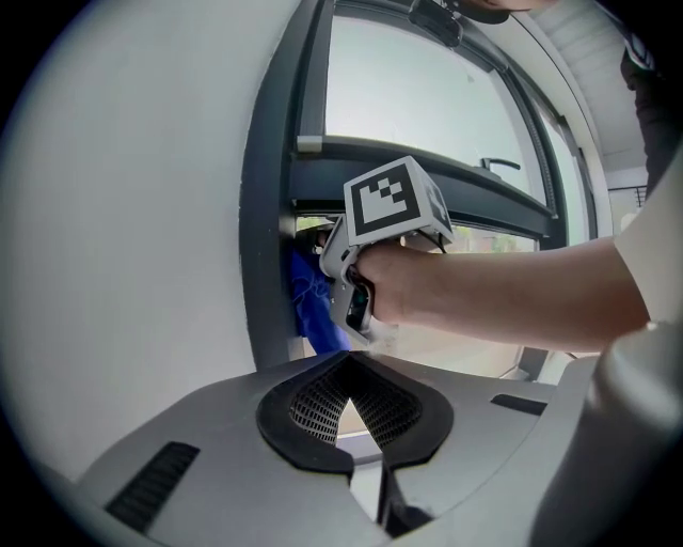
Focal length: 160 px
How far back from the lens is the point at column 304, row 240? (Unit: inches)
7.8 inches
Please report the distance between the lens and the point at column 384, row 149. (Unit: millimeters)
190 millimeters
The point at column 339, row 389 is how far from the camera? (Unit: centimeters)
9.0 centimeters
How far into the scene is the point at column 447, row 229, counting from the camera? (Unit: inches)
4.9 inches
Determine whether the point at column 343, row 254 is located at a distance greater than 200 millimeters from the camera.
No
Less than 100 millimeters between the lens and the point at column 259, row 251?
No
